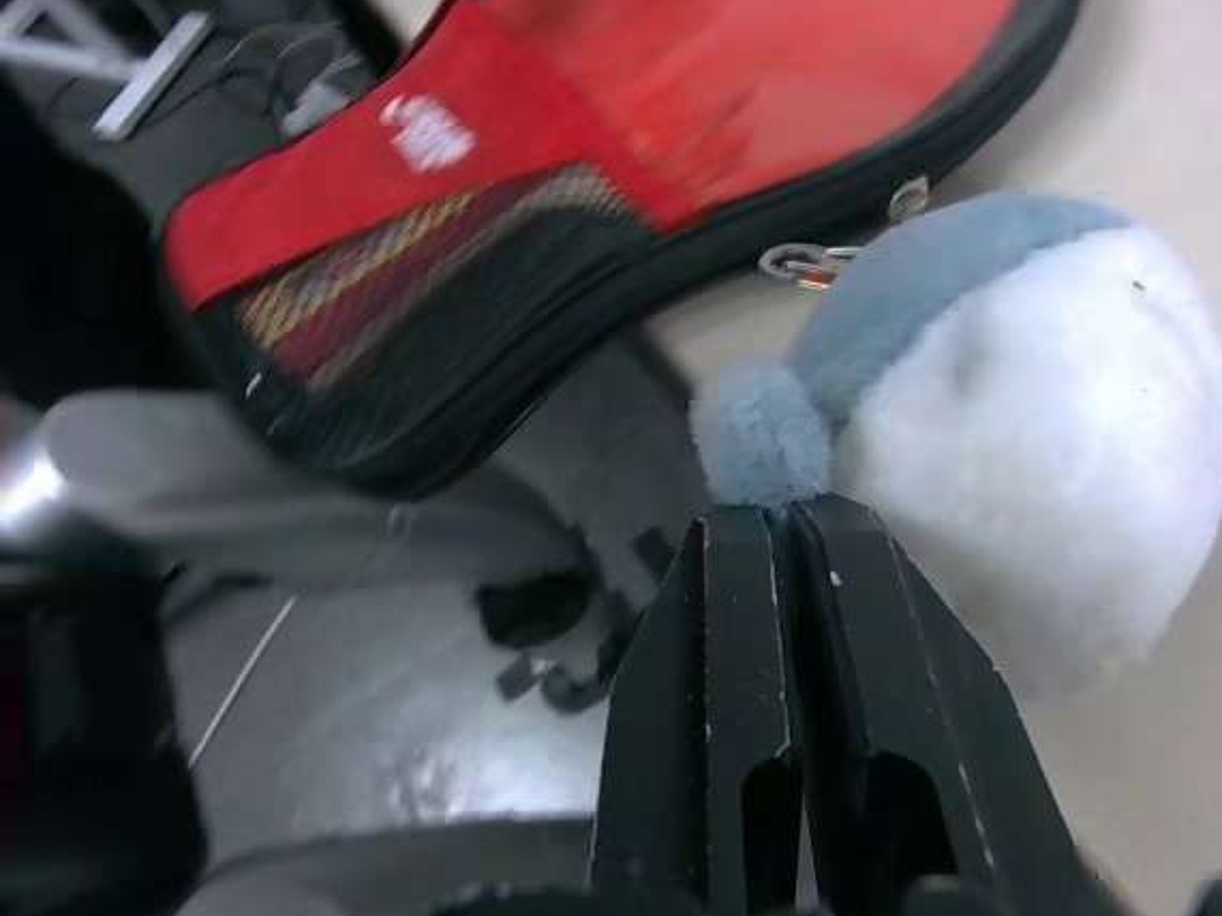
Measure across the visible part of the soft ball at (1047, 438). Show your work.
Physical size ≈ 5.9 cm
Edges: (826, 295), (1212, 546)
Size in the image = √((1212 − 826)² + (546 − 295)²) = 460 px
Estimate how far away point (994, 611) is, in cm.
10.2
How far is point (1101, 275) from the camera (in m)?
0.107
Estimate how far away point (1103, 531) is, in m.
0.097
